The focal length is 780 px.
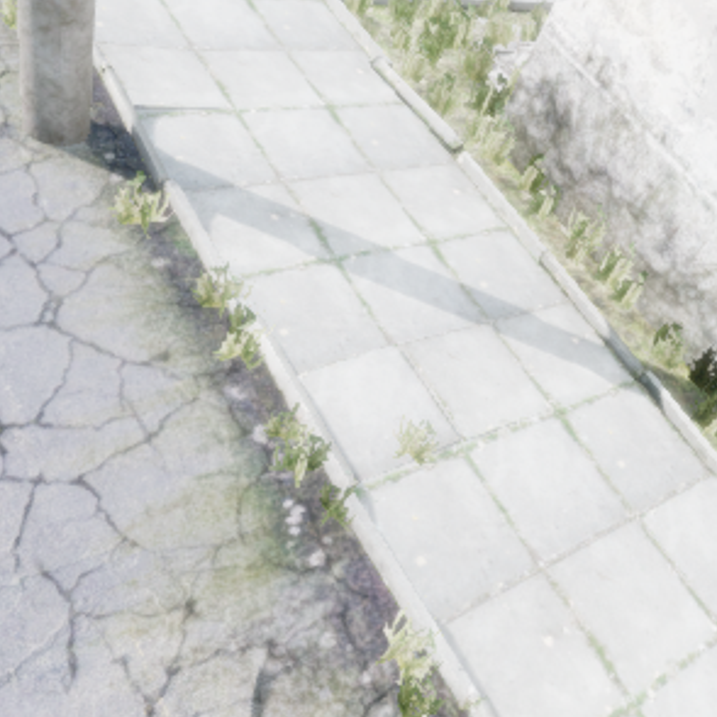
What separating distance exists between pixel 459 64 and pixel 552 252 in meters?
3.07

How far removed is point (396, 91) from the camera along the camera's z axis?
8.46 metres

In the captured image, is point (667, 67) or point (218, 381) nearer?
point (218, 381)

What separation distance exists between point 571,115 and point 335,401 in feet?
13.0

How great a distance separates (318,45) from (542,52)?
256 centimetres

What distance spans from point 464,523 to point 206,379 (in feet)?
6.63

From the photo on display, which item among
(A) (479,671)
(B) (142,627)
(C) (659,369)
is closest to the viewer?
(B) (142,627)

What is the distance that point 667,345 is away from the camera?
6.76 metres

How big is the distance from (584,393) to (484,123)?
3.35 m

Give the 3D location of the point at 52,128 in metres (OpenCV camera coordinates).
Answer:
(-2.36, -1.82, 6.42)

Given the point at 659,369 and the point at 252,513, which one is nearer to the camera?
the point at 252,513

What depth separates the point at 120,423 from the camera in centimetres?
511

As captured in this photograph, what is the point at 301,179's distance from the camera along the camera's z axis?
281 inches

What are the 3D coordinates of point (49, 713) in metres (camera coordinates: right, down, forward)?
(-1.47, 1.72, 4.01)

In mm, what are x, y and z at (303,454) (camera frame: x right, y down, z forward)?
(-318, 601, 4994)

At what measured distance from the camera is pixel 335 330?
6.10 m

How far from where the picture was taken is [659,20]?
641 centimetres

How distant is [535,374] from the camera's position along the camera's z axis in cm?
639

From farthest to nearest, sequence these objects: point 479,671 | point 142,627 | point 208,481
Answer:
point 208,481 > point 479,671 > point 142,627

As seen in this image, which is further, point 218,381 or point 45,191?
point 45,191

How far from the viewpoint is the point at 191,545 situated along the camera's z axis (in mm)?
4724

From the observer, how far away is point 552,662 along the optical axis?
4.81m

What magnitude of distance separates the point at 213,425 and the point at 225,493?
509 millimetres
